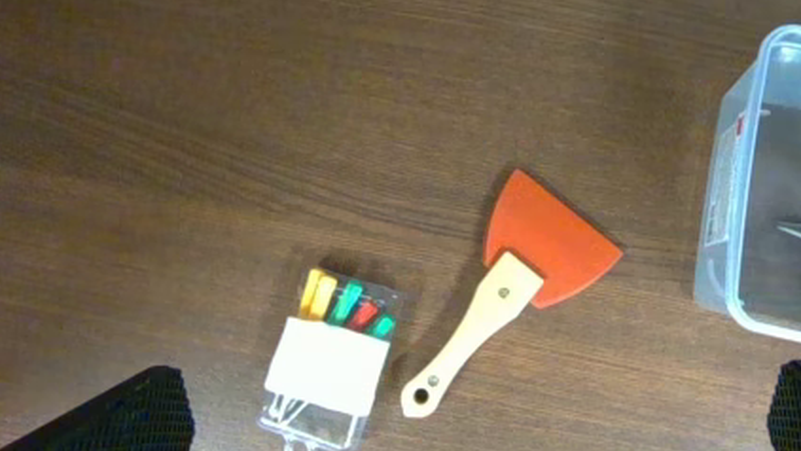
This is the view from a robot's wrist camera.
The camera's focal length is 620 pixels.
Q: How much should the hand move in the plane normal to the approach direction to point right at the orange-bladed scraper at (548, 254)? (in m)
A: Right by 0.045 metres, down by 0.167 metres.
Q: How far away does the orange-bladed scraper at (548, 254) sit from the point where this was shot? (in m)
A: 0.435 metres.
